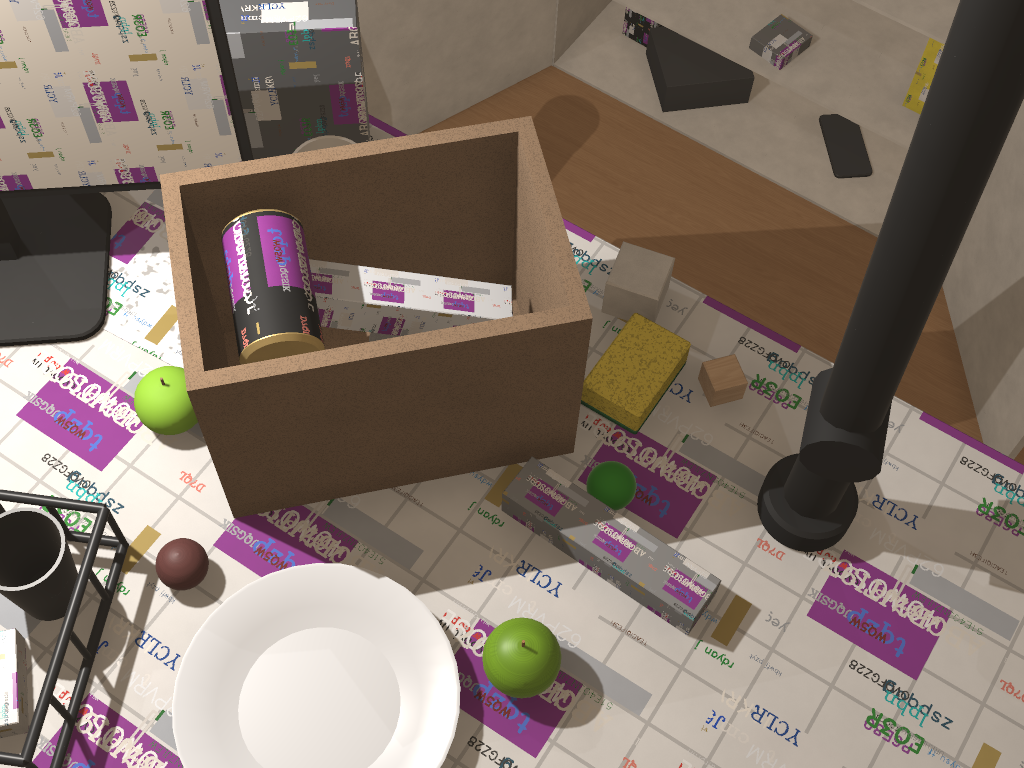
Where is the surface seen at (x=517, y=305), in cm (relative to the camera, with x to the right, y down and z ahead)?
(0.5, -7.4, 126.7)

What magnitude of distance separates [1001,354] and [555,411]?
1.273 meters

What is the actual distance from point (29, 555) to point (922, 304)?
72.3 cm

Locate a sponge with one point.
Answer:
[635, 373]

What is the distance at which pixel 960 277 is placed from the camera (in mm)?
2308

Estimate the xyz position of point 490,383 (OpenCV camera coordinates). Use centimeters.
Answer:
(-1.7, 0.0, 105.4)

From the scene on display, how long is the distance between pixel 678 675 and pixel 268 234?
1.584ft

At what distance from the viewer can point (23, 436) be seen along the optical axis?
1190 millimetres

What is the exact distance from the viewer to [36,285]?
125.6 centimetres

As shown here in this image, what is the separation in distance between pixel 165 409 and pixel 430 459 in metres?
0.230

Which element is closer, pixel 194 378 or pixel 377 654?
pixel 194 378

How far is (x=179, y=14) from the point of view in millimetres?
1013

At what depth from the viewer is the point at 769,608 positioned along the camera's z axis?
112.7 cm

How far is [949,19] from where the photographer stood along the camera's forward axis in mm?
2059

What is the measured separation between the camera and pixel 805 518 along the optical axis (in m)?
1.131

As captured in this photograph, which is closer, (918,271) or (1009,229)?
(918,271)

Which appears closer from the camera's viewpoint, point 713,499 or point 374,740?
point 374,740

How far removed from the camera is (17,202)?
1304 millimetres

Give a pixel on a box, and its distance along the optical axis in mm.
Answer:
(610, 545), 1113 mm
